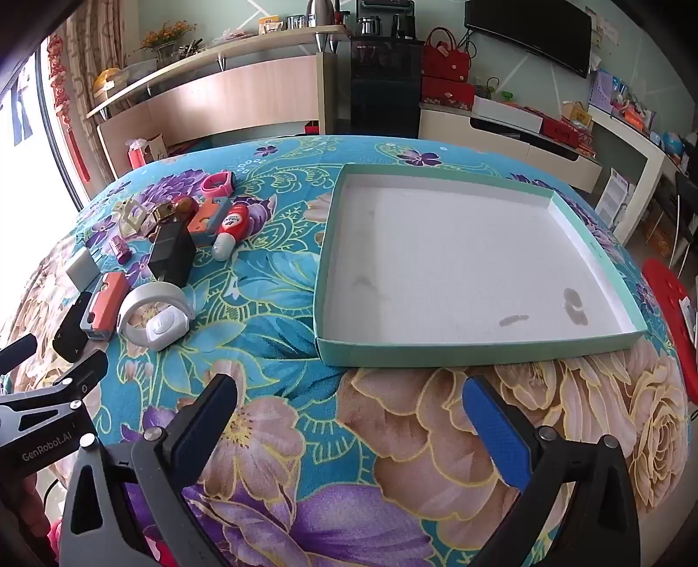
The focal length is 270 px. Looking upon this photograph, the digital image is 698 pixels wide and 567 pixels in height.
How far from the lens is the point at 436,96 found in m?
1.07

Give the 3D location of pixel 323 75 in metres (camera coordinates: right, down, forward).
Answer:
(-0.087, -0.820, 0.719)

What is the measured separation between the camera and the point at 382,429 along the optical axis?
13.5 centimetres

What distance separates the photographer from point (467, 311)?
0.598 feet

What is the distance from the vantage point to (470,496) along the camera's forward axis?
0.345ft

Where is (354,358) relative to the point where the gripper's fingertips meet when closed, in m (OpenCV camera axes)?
(0.003, -0.003, 0.019)

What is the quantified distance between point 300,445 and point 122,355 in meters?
0.17

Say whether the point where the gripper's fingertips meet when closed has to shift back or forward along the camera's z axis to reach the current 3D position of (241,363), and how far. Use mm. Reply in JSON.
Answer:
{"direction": "forward", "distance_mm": 32}

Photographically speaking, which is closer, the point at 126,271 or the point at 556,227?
the point at 126,271

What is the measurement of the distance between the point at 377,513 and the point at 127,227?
1.340 feet

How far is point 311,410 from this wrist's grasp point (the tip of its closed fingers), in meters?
0.04

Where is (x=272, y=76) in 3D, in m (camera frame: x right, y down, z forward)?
(-0.396, -1.175, 1.001)

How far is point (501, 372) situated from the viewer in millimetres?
151

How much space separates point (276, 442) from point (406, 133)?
136.5 centimetres

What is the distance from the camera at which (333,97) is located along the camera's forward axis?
998 mm

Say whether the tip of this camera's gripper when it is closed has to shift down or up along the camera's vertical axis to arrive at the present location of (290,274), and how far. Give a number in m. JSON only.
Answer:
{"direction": "up", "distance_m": 0.057}

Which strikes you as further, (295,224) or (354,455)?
(295,224)

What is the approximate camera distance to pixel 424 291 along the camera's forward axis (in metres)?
0.20

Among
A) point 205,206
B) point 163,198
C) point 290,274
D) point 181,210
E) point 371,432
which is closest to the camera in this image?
point 371,432

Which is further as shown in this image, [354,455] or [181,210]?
[181,210]

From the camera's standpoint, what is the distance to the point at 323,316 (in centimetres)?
17.4

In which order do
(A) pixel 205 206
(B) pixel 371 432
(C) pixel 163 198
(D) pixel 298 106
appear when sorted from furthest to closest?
(D) pixel 298 106
(C) pixel 163 198
(A) pixel 205 206
(B) pixel 371 432

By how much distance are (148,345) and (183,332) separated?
0.110 feet

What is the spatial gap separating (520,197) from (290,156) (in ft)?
1.11

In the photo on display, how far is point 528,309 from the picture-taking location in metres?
0.18

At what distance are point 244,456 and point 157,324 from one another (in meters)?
0.12

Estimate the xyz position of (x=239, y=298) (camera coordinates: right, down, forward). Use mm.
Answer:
(-84, -1, 195)
